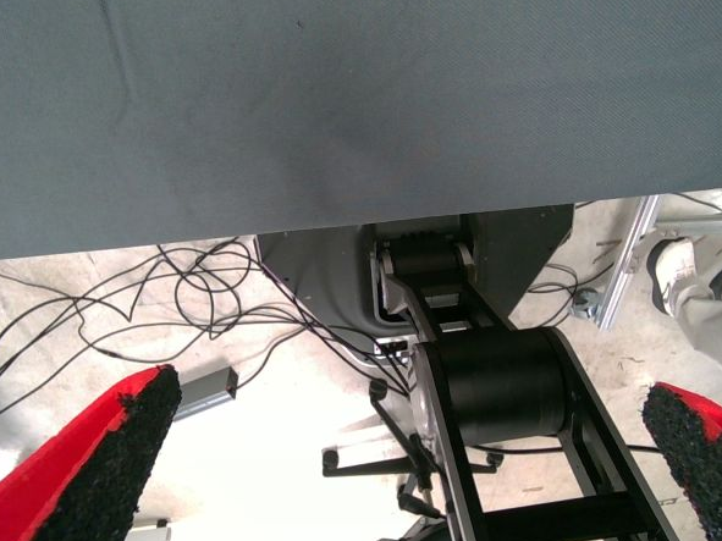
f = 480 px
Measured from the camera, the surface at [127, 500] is 75 mm away.
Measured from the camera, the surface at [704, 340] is 1197 mm away.
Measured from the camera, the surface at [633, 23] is 191 mm away.
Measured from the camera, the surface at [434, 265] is 864 mm away.
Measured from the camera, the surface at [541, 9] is 185 mm away.
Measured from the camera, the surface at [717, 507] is 73 mm away.
